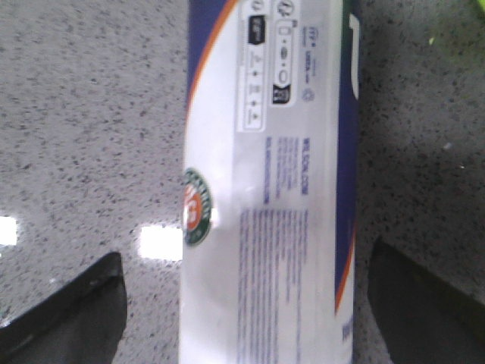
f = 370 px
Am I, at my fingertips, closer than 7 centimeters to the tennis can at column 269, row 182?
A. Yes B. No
A
